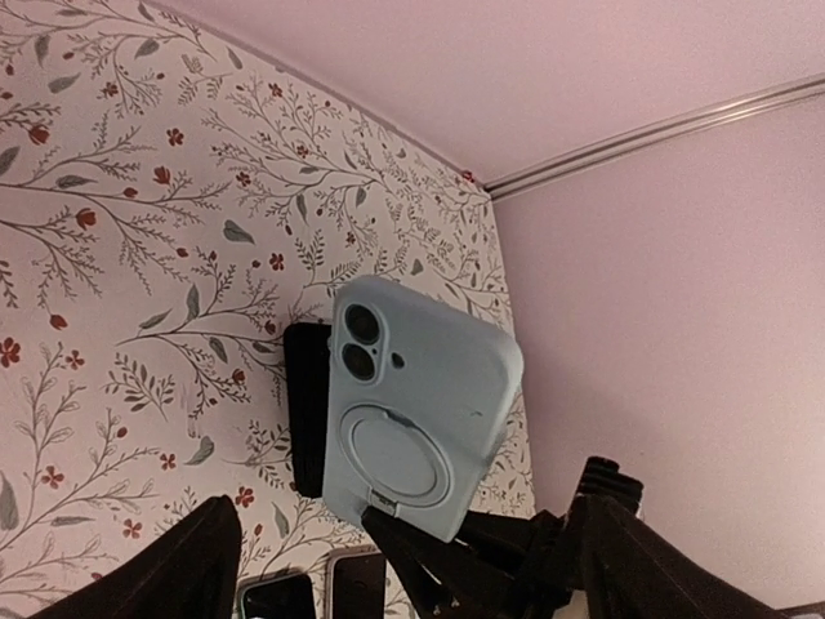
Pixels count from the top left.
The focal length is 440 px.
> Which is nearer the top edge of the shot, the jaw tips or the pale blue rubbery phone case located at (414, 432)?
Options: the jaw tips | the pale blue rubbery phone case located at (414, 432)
the pale blue rubbery phone case located at (414, 432)
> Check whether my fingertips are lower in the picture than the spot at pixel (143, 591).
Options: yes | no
no
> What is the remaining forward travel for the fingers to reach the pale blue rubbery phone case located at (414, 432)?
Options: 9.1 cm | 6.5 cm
6.5 cm
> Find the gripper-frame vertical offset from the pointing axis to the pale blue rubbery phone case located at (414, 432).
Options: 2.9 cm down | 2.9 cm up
2.9 cm down
